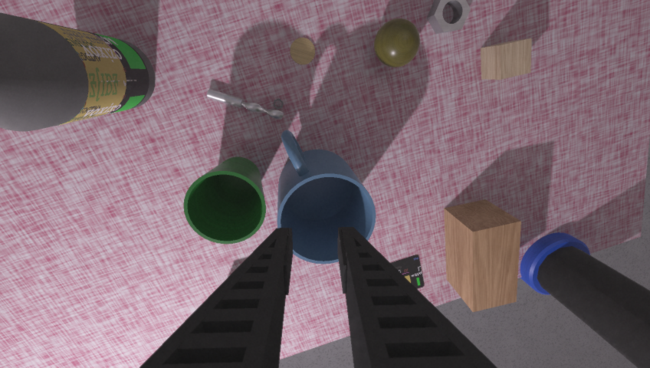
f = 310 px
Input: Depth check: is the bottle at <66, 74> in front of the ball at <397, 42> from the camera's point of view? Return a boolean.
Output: true
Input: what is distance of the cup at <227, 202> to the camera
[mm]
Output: About 326 mm from the camera.
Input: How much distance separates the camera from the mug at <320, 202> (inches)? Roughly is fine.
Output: Roughly 14 in.
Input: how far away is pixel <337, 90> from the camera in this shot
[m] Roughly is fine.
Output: 0.32 m.
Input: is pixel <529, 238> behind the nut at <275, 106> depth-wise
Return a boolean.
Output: true
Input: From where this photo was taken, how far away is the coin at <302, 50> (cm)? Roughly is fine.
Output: Somewhere near 31 cm.
